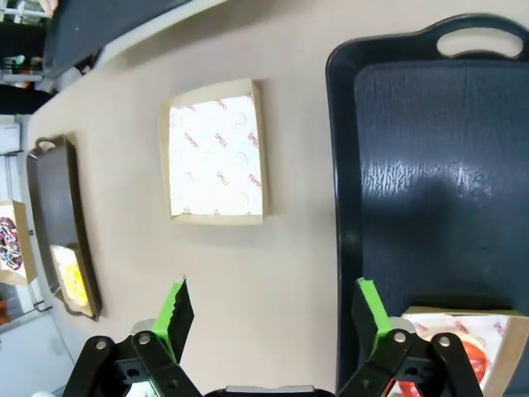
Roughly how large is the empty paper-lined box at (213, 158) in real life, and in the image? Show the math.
Actual size ≈ 15.3 cm
Edge pixels: (207, 86), (219, 225)
Size in pixels = √((219 - 207)² + (225 - 86)²) = 140 px
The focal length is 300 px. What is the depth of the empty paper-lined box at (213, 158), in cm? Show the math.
Depth = focal length × actual size / size in pixels = 300 × 15.3 / 140 = 32.8 cm
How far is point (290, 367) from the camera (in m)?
0.339
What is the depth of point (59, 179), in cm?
53.3
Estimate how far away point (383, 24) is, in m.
0.226
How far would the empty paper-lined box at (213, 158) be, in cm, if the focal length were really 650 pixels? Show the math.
Depth = focal length × actual size / size in pixels = 650 × 15.3 / 140 = 71.0 cm
